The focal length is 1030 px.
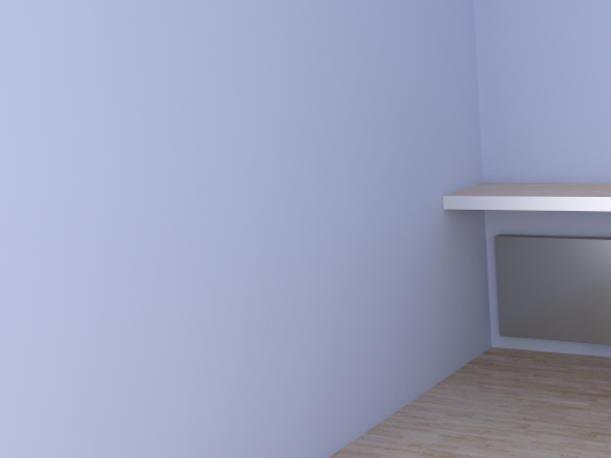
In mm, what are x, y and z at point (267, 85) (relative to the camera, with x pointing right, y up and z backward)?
(-129, 493, -3552)

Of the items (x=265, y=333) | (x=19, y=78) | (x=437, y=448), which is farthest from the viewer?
(x=437, y=448)

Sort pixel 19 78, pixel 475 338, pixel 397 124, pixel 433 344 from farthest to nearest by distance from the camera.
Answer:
1. pixel 475 338
2. pixel 433 344
3. pixel 397 124
4. pixel 19 78

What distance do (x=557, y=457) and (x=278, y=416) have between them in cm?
103

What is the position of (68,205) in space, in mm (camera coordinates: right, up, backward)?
(-631, 64, -2808)

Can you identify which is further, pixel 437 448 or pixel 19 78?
pixel 437 448

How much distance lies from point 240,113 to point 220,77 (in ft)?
0.50

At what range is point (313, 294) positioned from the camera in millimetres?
3822

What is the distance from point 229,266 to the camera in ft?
11.1

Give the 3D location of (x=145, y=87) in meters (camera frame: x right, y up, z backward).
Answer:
(-0.47, 0.41, -3.04)

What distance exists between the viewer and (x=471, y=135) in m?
4.97

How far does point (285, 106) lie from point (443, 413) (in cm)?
152

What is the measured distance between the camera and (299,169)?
3.73 m

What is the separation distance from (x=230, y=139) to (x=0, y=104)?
93cm

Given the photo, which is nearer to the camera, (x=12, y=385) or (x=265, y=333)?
(x=12, y=385)

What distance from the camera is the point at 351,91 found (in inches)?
158

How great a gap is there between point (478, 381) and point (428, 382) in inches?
9.6

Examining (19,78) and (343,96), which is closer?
(19,78)

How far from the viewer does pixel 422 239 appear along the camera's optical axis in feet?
14.9

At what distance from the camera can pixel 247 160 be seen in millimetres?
3467

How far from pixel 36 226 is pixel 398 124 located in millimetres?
1999

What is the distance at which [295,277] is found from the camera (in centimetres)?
372

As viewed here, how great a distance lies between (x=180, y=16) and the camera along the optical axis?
3.16m
